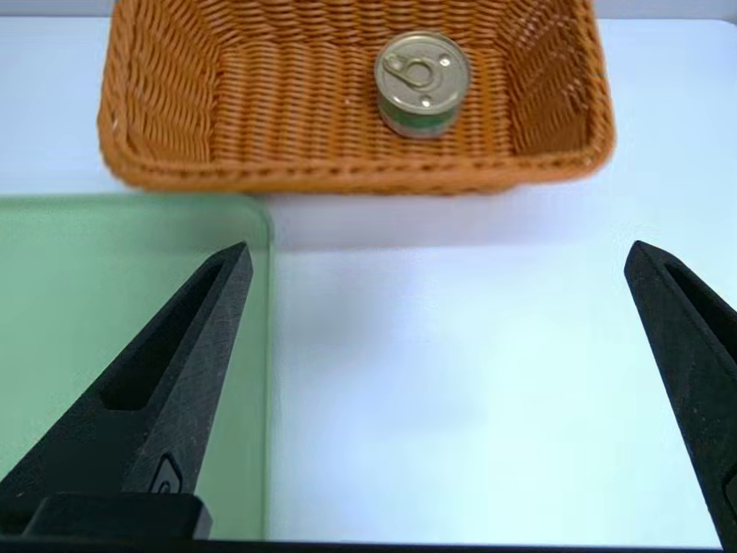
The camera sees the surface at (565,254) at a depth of 35 cm.
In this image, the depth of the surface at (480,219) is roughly 36 cm.
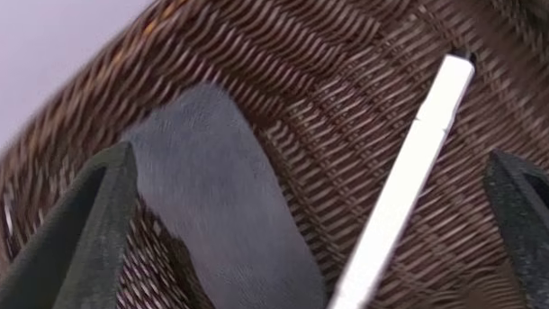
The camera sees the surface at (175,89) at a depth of 27 cm.
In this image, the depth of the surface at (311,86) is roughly 32 cm.
